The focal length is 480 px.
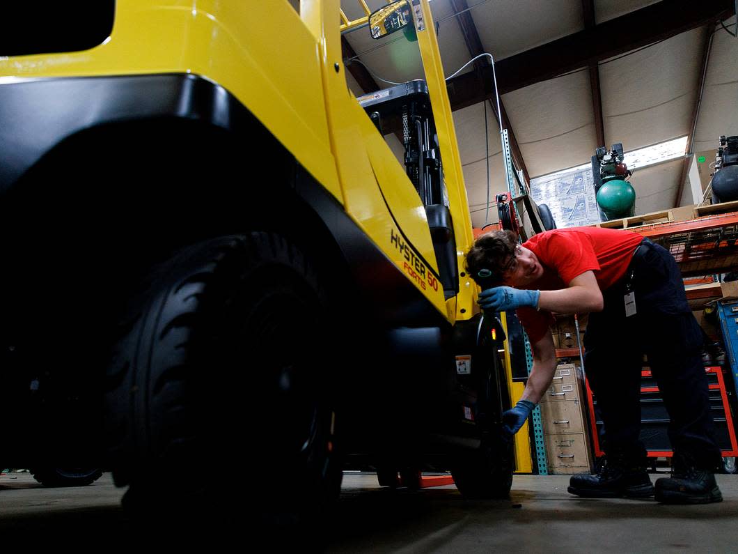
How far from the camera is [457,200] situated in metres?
2.43

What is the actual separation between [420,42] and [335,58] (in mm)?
1240

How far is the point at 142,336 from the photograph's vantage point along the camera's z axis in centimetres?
70

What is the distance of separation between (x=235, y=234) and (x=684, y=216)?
4.92 meters

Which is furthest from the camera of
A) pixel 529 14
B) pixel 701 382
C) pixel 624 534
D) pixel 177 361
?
pixel 529 14

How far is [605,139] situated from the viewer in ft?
26.9

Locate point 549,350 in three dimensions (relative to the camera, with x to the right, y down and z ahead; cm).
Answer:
(91, 37, 242)

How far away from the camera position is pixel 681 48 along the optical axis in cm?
656

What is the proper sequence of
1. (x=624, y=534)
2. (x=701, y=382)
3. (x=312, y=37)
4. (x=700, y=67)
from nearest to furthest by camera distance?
(x=312, y=37)
(x=624, y=534)
(x=701, y=382)
(x=700, y=67)

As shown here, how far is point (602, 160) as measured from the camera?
534 cm

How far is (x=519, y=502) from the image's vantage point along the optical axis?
7.31 feet

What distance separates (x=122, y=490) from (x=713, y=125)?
9862mm

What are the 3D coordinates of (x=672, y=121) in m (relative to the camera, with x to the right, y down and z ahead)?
(5.09, -2.60, 8.06)

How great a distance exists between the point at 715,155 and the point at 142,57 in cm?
660

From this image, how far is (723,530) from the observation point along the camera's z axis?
1313mm

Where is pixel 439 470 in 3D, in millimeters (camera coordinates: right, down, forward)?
(362, 986, 2466)

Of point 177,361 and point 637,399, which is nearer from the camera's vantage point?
point 177,361

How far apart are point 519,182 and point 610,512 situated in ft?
9.92

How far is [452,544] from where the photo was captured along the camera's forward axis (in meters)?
1.19

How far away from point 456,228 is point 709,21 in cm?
548

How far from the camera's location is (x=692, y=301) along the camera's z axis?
4846 millimetres

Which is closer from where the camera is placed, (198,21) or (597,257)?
(198,21)

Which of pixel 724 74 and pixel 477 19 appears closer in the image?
pixel 477 19
